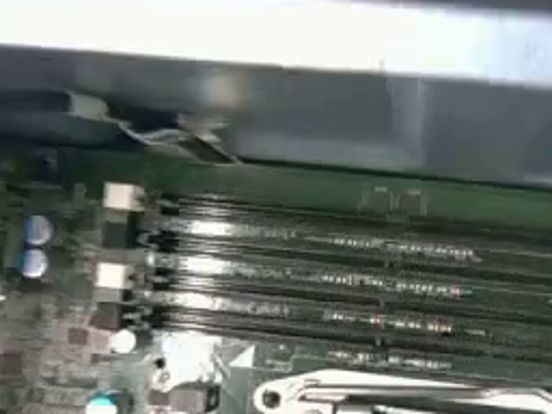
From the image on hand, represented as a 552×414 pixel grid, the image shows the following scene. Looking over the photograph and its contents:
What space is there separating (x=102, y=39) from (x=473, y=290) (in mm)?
158

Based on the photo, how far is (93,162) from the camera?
24.7cm

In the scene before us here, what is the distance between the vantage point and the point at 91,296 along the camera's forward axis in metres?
0.244

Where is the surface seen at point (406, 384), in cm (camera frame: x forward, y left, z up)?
(22.5, -3.5, -4.8)

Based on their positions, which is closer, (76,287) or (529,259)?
(529,259)

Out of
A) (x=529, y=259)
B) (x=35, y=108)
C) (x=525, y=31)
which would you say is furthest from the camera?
(x=529, y=259)

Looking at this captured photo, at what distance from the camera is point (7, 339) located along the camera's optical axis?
247 millimetres

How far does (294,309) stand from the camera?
0.764 ft

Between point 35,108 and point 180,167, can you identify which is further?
point 180,167

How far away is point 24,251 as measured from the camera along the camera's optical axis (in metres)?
0.245

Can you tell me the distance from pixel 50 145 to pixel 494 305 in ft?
0.430

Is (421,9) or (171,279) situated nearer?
(421,9)

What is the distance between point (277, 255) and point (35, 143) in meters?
0.075

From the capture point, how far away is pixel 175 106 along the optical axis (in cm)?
20.7

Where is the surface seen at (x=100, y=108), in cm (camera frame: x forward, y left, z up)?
(20.6, 4.0, 2.2)

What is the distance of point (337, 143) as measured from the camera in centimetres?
21.4

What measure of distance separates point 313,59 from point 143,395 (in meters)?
0.174

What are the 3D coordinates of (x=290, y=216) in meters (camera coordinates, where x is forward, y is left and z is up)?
(0.235, -0.004, -0.003)

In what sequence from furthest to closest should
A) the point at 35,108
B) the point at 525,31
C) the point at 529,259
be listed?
1. the point at 529,259
2. the point at 35,108
3. the point at 525,31

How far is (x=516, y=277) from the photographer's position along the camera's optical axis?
0.223 metres

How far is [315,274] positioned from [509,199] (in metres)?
0.056

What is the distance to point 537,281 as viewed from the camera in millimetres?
222
